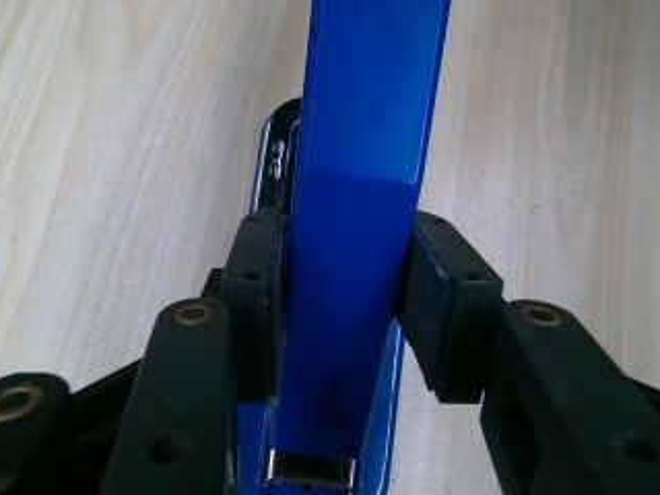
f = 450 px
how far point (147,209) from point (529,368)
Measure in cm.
Just about 13.7cm.
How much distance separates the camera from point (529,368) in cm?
6.3cm from the camera.
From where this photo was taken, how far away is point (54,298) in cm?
About 14.7cm.
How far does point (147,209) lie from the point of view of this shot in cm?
Roughly 15.8cm.
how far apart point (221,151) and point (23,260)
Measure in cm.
Somewhere around 7.9cm.
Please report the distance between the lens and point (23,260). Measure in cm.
Maybe 14.9cm.
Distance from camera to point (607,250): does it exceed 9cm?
yep
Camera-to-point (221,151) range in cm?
Around 16.7cm.
